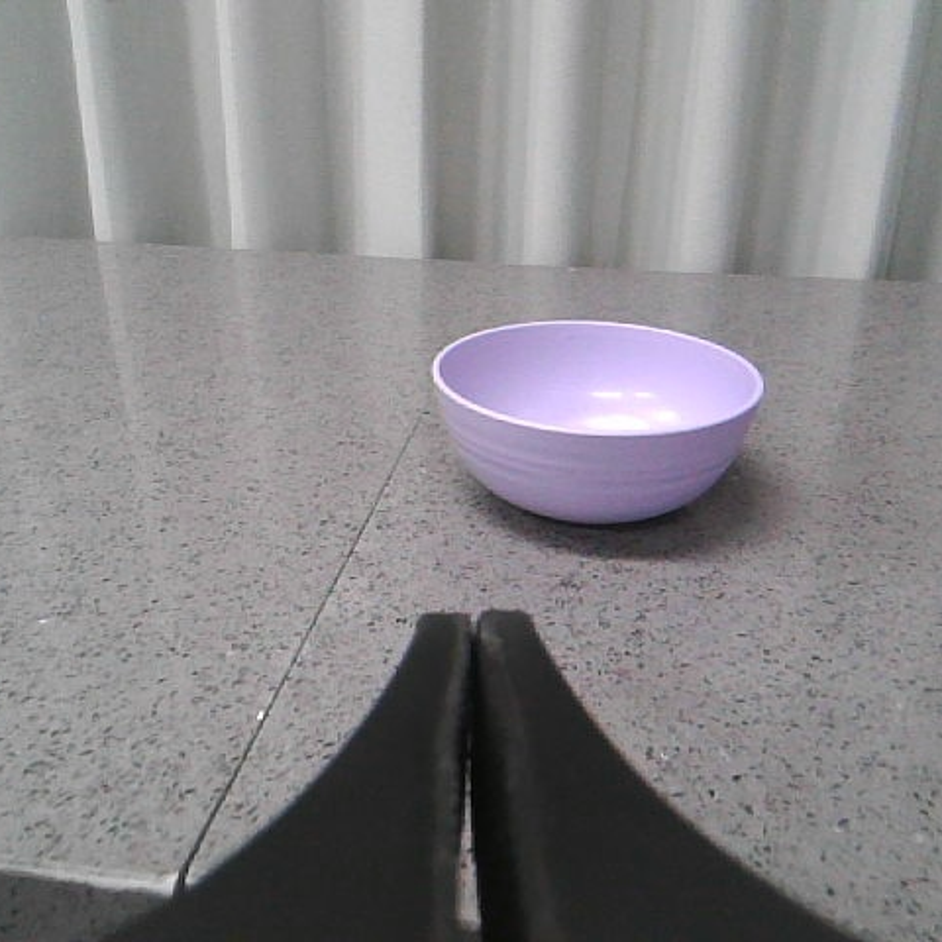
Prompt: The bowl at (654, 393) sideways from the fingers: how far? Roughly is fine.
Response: The TCP must translate sideways to align with the bowl at (654, 393), by 9 cm right.

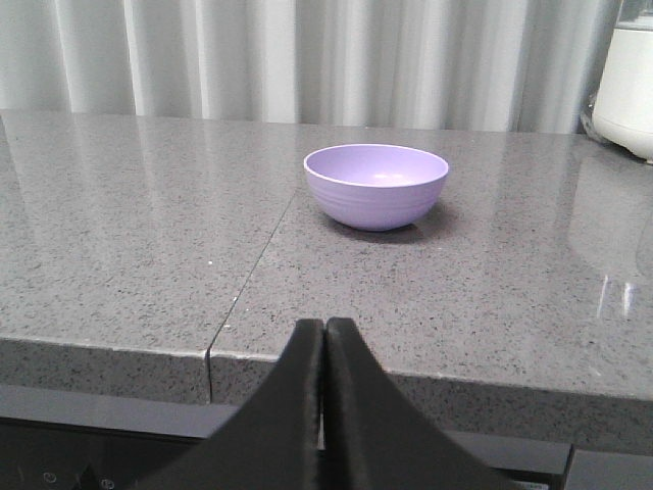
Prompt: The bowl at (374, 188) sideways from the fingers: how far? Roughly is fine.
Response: The TCP must translate sideways to align with the bowl at (374, 188), by 4 cm right.

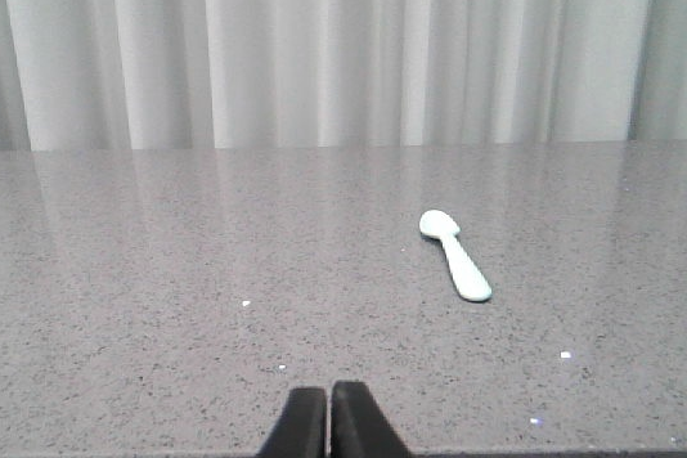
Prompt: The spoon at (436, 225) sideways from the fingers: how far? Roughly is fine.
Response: The TCP must translate sideways to align with the spoon at (436, 225), by 10 cm right.

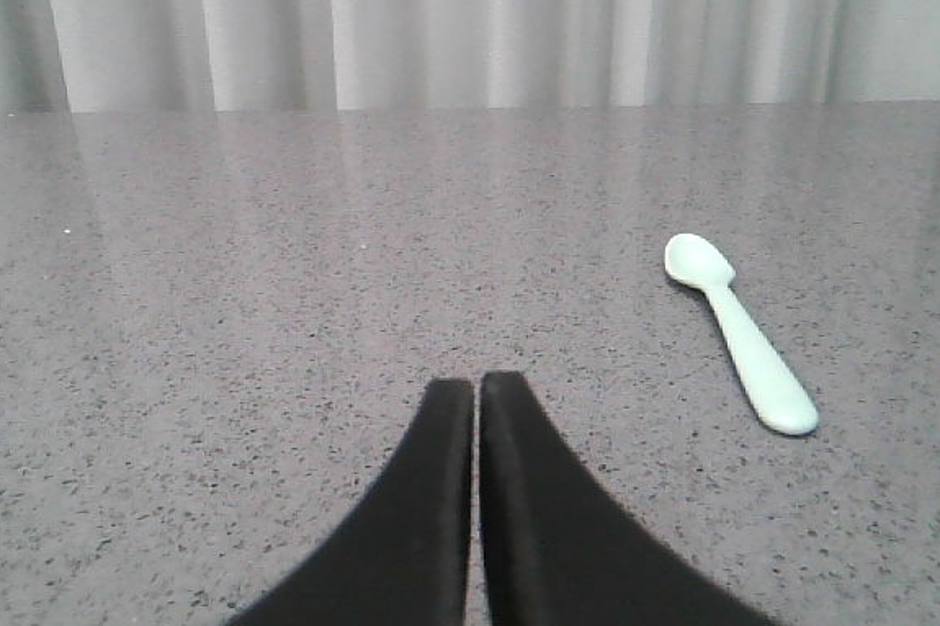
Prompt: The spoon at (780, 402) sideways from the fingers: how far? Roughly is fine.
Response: The TCP must translate sideways to align with the spoon at (780, 402), by 12 cm right.

